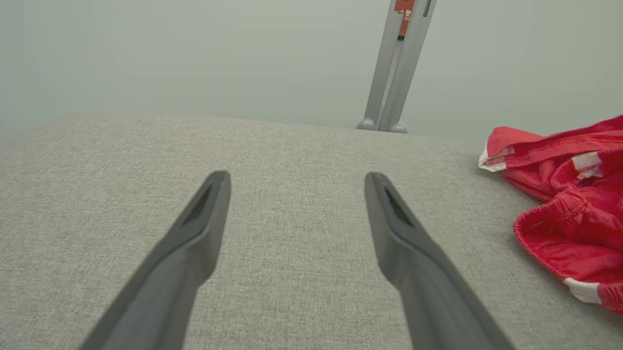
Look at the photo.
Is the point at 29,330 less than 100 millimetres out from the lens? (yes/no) no
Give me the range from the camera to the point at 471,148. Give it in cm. That's 42.0 centimetres.
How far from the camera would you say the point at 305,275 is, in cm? Roughly 22.4 centimetres.
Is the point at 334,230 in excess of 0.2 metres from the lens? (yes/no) yes
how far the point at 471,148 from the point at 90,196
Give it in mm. Close to 412 millimetres.
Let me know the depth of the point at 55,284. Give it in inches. Maybe 7.7 inches.
